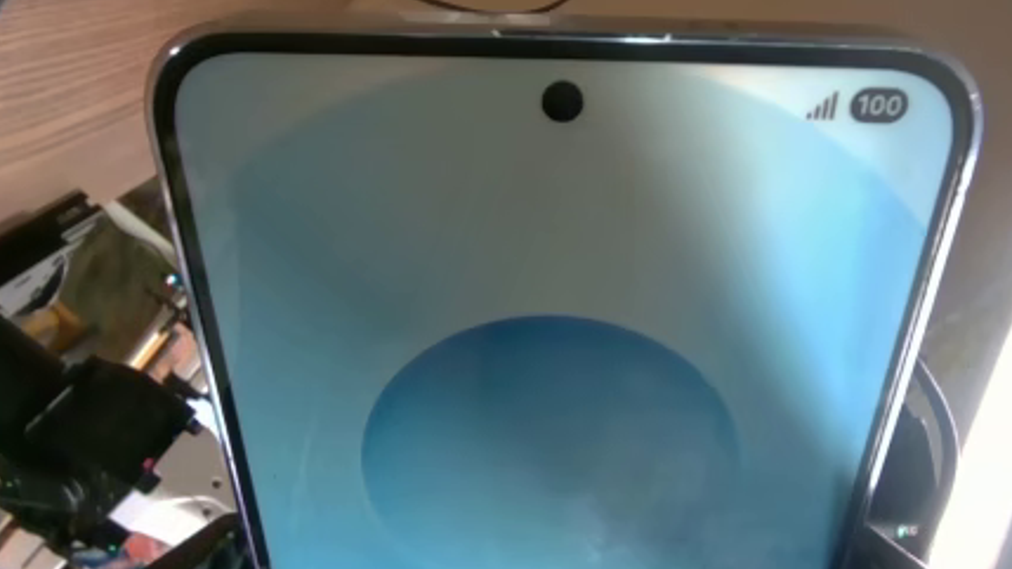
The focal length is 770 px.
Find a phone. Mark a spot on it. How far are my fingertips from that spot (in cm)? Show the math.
Where the fingertips would meet: pixel (543, 557), depth ~ 9.5 cm
Phone: pixel (562, 239), depth ~ 7.1 cm
Forward = object depth - fingertip depth = 7.1 - 9.5 = -2.4 cm
Right of the fingertips ~ 0.2 cm
Down from the fingertips ~ -3.8 cm
Straight-line distance = sqrt(forward**2 + right**2 + down**2) = sqrt((-2.4)**2 + 0.2**2 + (-3.8)**2) = 4.5 cm
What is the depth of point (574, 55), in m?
0.064
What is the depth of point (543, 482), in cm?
8.3
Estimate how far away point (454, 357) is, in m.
0.076
